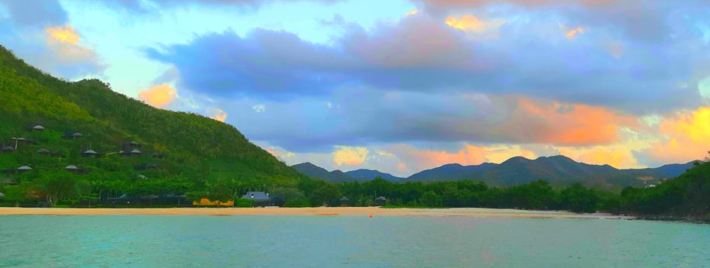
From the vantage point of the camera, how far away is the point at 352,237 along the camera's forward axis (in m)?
74.0

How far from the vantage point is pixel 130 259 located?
49320mm

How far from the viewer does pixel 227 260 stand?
48.8 m

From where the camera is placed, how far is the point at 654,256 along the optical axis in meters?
57.6

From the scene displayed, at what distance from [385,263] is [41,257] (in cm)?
2768

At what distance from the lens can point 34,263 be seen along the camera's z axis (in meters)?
45.3

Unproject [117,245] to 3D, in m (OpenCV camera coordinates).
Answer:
(-23.80, 11.21, 60.77)

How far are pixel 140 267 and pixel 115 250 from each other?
13.1 metres

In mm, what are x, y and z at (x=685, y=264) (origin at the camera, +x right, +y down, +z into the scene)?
(28155, 11150, 51251)

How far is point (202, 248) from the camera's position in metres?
58.9

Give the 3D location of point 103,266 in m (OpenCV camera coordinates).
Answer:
(-18.50, 9.81, 44.67)

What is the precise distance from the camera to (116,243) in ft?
208

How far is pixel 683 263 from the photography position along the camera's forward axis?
52155 mm

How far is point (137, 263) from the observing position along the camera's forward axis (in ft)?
152
